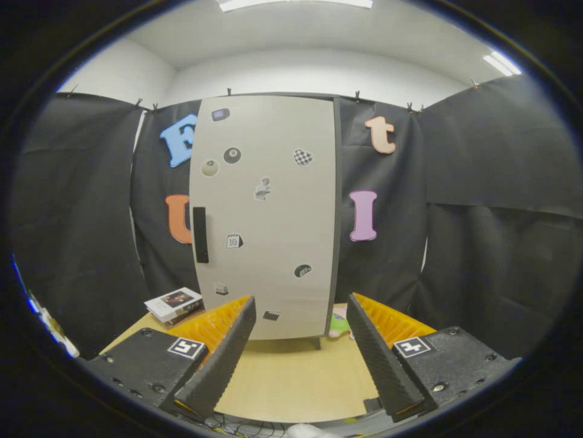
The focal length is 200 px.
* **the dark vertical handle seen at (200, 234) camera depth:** 38.6 cm
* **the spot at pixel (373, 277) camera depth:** 101.9 cm
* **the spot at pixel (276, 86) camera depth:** 91.9 cm
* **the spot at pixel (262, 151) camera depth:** 39.5 cm
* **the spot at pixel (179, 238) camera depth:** 95.1 cm
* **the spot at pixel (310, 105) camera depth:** 40.3 cm
